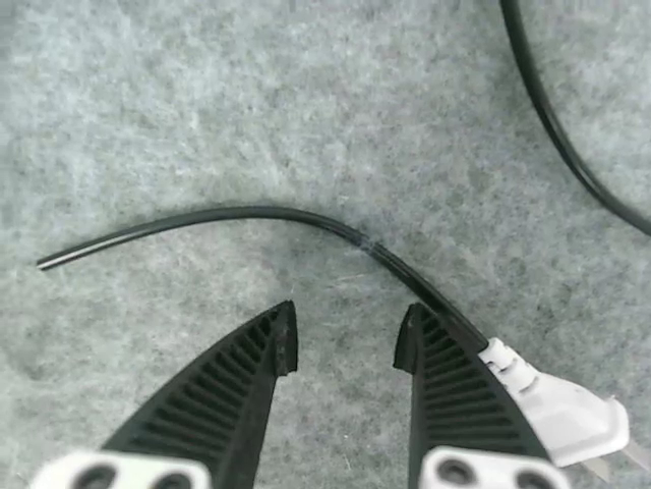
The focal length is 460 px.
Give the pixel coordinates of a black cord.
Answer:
(254, 213)

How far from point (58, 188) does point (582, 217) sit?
14.4cm

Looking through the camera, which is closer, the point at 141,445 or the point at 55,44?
the point at 141,445

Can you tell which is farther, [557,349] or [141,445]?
[557,349]

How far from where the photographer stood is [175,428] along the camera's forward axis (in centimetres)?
8.1

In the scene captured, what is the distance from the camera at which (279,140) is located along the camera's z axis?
12.3 cm

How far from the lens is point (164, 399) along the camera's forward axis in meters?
0.09

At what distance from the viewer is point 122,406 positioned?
129mm

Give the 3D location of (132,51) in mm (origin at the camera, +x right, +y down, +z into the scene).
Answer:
(-52, -50, 119)

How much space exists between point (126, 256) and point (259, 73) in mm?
60

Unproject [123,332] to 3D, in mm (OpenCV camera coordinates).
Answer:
(-58, 24, 127)

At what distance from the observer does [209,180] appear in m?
0.12

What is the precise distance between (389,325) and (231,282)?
0.05 m

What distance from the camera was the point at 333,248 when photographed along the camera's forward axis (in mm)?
127

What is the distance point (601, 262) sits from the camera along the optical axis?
0.438 ft

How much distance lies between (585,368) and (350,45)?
115 mm

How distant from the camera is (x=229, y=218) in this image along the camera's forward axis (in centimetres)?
12.3
